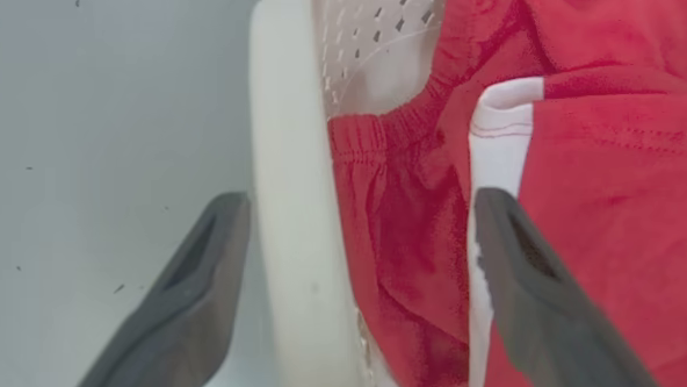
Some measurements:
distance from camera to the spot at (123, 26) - 10.0 inches.
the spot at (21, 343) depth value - 9.6 inches.
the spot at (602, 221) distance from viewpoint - 6.5 inches.
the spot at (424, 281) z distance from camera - 7.9 inches.
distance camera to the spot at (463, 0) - 7.6 inches.
